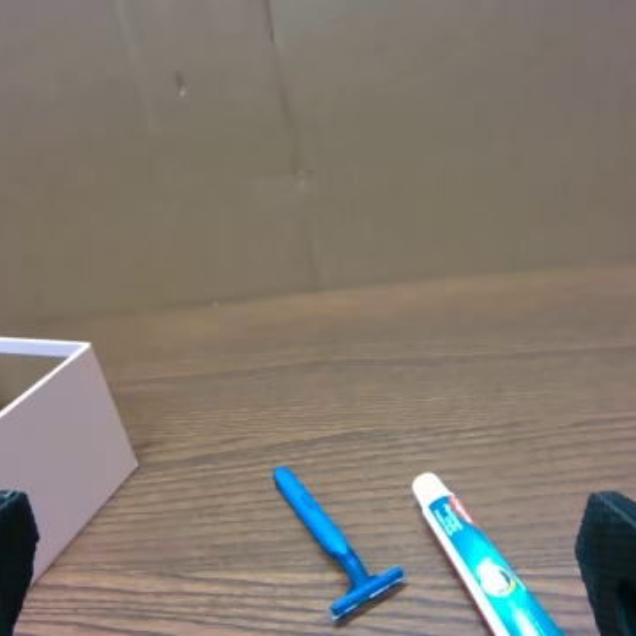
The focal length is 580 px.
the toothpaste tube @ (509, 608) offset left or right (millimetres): 92 to the right
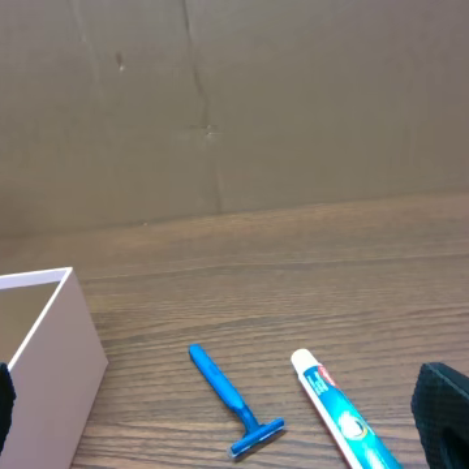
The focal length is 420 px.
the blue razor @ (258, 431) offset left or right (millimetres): 34 to the right
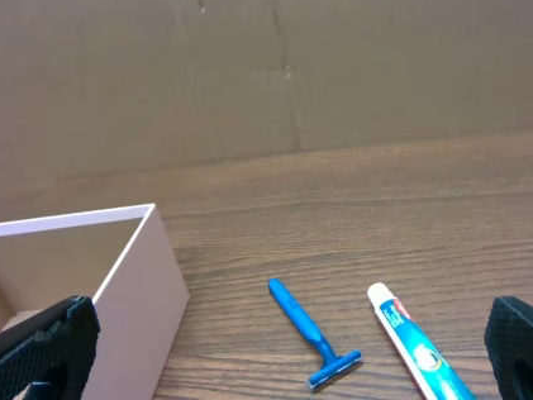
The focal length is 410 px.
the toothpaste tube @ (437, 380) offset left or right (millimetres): 92 to the right
